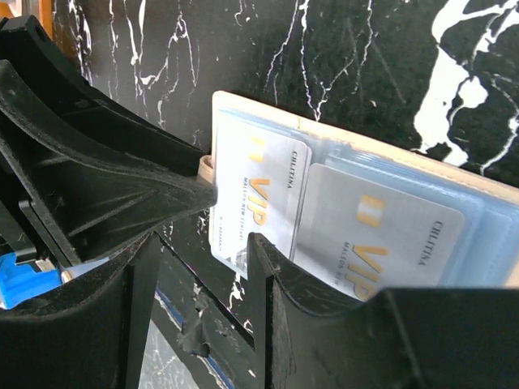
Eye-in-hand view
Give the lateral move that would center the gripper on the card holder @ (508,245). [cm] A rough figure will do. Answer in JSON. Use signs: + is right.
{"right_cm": 9}
